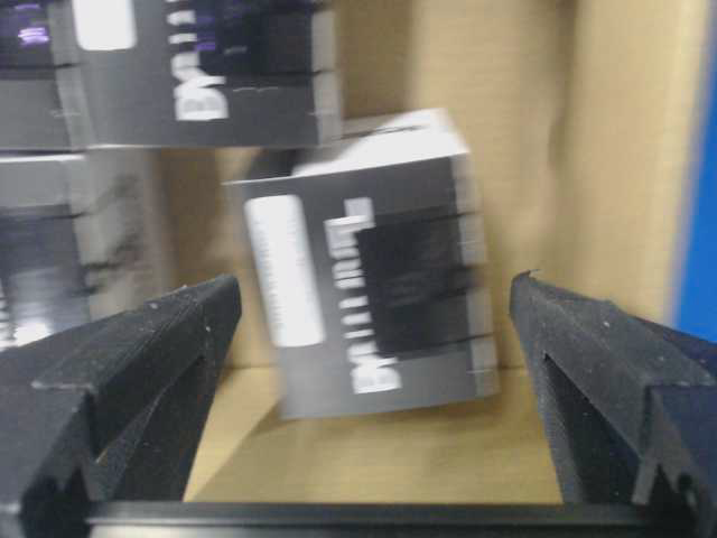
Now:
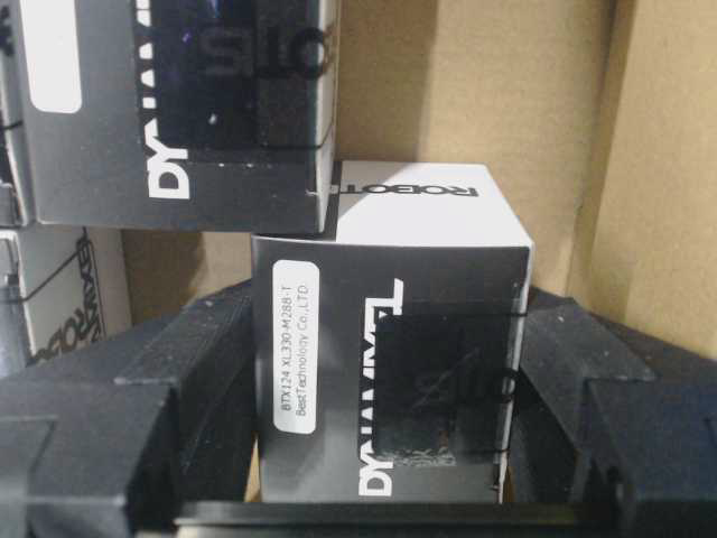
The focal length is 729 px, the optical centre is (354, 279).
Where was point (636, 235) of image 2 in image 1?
[593, 152]
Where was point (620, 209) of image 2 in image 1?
[580, 134]
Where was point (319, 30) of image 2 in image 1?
out of view
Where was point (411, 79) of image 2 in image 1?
[397, 33]
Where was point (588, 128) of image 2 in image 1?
[553, 71]
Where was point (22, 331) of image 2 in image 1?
[73, 244]
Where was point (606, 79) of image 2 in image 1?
[566, 27]
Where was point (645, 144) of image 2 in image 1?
[597, 72]
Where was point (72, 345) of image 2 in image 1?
[112, 265]
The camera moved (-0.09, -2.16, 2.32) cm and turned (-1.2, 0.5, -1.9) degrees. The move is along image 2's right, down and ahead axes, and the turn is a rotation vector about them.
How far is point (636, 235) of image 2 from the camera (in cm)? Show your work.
Match in image 1: (593, 152)
Lens distortion: small
With the camera's turn undone = (593, 152) rotated by (1.2, -0.5, 1.9) degrees = (591, 145)
Disparity in y = 145 − 235 = -90 px
Pixels from centre = 145 − 279 = -134 px
Depth = (focal length × move down − pixels from centre × move ahead) / disparity = (729 × (-2.16) − (-134) × 2.32) / (-90) = (-1574.64 − (-310.88)) / (-90) = -1263.76 / (-90) = 14.0 cm
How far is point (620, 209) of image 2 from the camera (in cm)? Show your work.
Match in image 1: (580, 134)
Lens distortion: small
With the camera's turn undone = (580, 134) rotated by (1.2, -0.5, 1.9) degrees = (579, 126)
Disparity in y = 126 − 209 = -83 px
Pixels from centre = 126 − 279 = -153 px
Depth = (focal length × move down − pixels from centre × move ahead) / disparity = (729 × (-2.16) − (-153) × 2.32) / (-83) = (-1574.64 − (-354.96)) / (-83) = -1219.68 / (-83) = 14.7 cm
